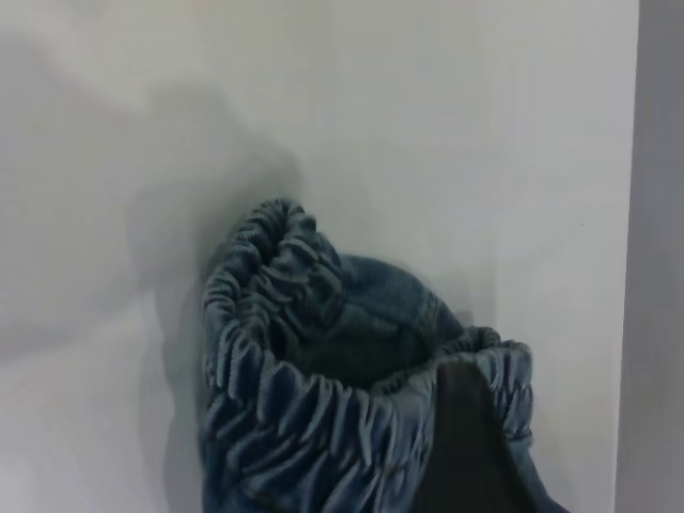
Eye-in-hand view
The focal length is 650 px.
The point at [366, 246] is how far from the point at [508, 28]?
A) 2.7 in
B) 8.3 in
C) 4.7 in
C
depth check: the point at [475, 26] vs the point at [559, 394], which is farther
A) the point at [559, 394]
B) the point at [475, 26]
A
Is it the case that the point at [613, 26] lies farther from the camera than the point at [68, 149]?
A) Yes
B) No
A
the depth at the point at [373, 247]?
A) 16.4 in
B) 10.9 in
B
